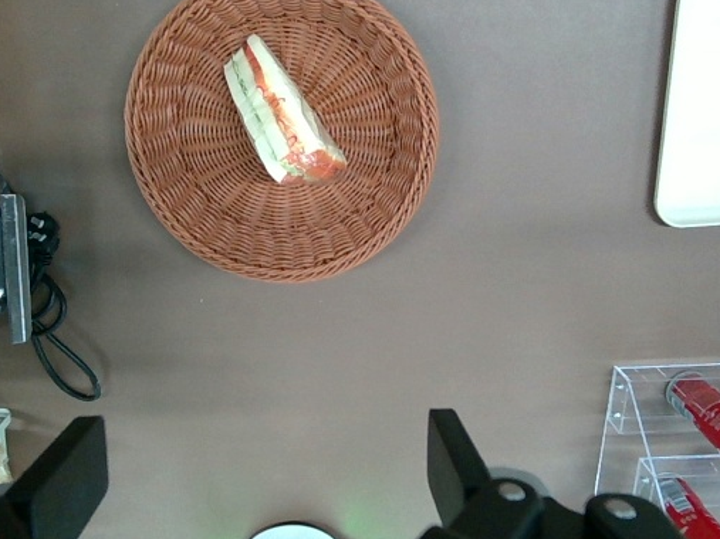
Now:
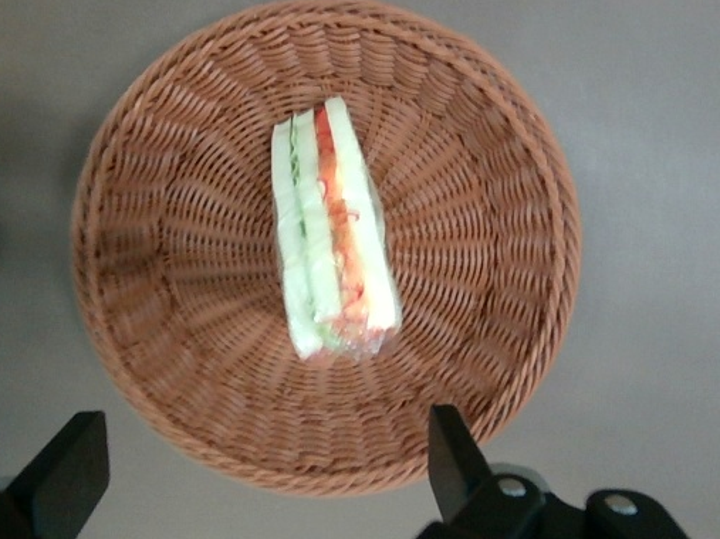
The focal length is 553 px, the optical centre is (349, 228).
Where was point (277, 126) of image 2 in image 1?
[225, 66]
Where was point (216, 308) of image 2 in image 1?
[234, 191]
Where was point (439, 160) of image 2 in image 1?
[331, 49]
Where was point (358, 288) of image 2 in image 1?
[293, 135]
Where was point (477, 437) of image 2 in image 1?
[411, 207]
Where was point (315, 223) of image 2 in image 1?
[262, 111]
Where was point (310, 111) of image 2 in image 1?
[240, 49]
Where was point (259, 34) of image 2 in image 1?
[192, 15]
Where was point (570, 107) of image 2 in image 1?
out of view
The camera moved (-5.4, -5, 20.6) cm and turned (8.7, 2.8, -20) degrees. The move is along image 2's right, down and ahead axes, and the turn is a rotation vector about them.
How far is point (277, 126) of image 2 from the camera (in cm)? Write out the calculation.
Same point in image 1: (225, 66)
Lens distortion: small
Corrected for the turn = (225, 66) rotated by (-8.7, -2.8, 20) degrees = (249, 115)
Parallax in x = 249 - 277 = -28 px
Pixels from centre = 249 - 349 = -100 px
Depth = (focal length × move right - pixels from centre × move ahead) / parallax = (553 × (-5.4) - (-100) × 20.6) / (-28) = (-2986.2 - (-2060)) / (-28) = -926.2 / (-28) = 33.1 cm
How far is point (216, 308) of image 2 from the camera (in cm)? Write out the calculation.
Same point in image 1: (234, 191)
Lens distortion: small
Corrected for the turn = (234, 191) rotated by (-8.7, -2.8, 20) degrees = (212, 231)
Parallax in y = 231 - 308 = -77 px
Pixels from centre = 231 - 228 = 3 px
Depth = (focal length × move down - pixels from centre × move ahead) / parallax = (553 × (-5) - 3 × 20.6) / (-77) = (-2765 - 61.8) / (-77) = -2826.8 / (-77) = 36.7 cm
